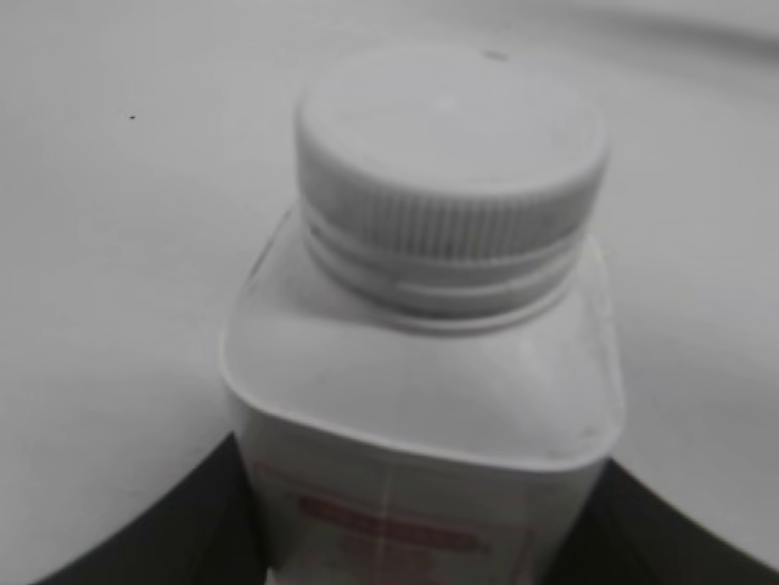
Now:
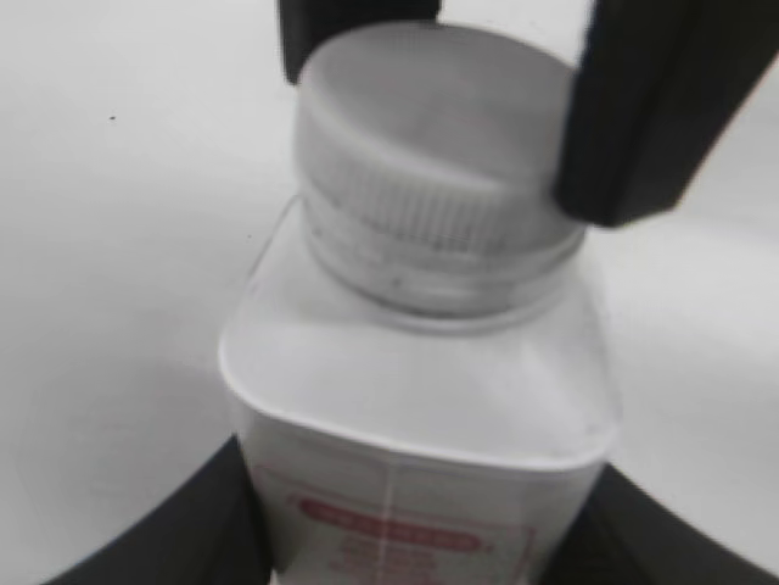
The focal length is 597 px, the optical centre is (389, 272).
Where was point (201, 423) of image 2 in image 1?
[206, 420]
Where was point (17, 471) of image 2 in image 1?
[24, 463]
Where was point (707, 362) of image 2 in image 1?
[714, 371]
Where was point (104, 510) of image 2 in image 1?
[108, 504]
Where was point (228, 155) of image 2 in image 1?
[238, 155]
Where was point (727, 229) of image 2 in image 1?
[737, 238]
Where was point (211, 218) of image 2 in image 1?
[220, 218]
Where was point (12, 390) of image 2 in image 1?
[21, 384]
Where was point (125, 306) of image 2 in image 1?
[134, 303]
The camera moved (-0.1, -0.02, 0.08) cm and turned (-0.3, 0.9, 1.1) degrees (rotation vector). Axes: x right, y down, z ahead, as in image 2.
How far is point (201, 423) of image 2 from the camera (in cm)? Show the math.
In image 1: (206, 420)
Lens distortion: small
With the camera's turn undone = (206, 420) rotated by (0.3, -0.9, -1.1) degrees = (199, 421)
Shift in x = 199 - 201 = -2 px, too small to triangulate
Estimated depth ≈ 16.6 cm
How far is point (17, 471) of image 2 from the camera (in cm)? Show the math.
In image 1: (24, 463)
Lens distortion: small
With the camera's turn undone = (24, 463) rotated by (0.3, -0.9, -1.1) degrees = (15, 469)
Shift in x = 15 - 17 = -2 px, too small to triangulate
Estimated depth ≈ 15.2 cm
